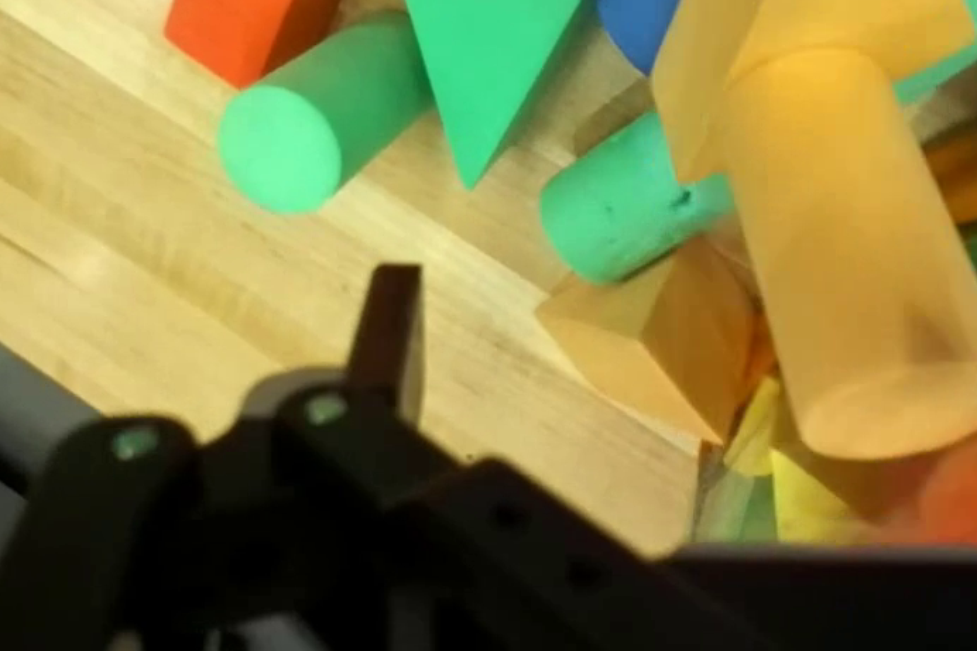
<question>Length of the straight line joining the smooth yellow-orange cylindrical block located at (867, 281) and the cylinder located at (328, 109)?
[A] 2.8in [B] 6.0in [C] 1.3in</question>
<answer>[B]</answer>
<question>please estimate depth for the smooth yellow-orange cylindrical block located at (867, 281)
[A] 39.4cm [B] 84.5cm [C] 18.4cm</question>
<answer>[C]</answer>
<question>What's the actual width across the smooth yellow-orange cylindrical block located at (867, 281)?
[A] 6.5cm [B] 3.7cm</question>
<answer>[B]</answer>
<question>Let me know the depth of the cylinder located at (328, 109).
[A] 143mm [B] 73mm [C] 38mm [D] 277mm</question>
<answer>[D]</answer>
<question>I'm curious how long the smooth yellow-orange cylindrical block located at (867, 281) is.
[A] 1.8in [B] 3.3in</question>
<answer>[B]</answer>
